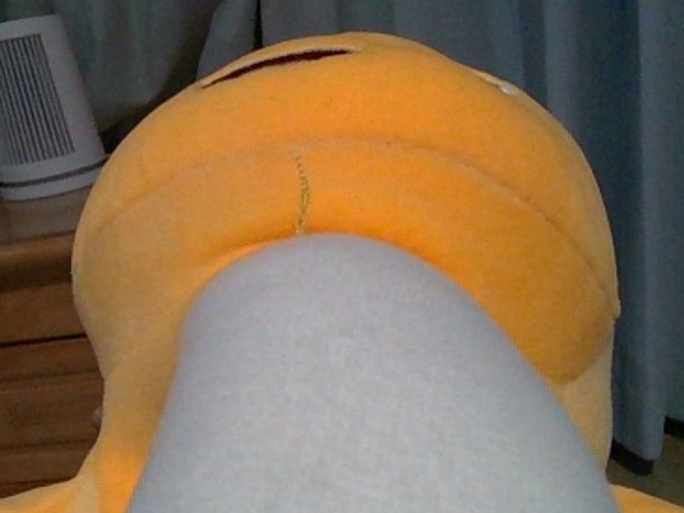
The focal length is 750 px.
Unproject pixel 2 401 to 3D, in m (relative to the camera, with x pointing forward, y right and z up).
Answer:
(0.693, -0.331, -0.142)

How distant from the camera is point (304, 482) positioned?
0.218ft

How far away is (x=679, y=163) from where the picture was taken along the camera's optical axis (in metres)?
0.897

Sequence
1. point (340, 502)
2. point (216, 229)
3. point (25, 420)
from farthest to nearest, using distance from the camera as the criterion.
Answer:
point (25, 420) → point (216, 229) → point (340, 502)

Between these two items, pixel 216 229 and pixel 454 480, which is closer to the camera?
pixel 454 480

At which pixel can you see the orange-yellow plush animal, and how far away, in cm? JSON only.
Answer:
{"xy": [364, 161], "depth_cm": 10.0}

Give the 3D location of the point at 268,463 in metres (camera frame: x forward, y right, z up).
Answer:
(0.070, -0.007, -0.020)

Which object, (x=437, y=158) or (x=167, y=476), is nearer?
(x=167, y=476)

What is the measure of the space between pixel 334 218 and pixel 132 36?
0.895 meters

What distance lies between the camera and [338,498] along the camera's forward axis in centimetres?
6.5

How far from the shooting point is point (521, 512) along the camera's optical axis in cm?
6.8

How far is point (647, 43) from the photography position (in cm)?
83.5

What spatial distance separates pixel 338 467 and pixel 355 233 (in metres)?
0.036

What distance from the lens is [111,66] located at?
914 mm

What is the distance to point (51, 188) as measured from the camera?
0.839 m

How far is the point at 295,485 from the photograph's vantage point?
6.6 cm

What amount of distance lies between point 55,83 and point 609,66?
623mm
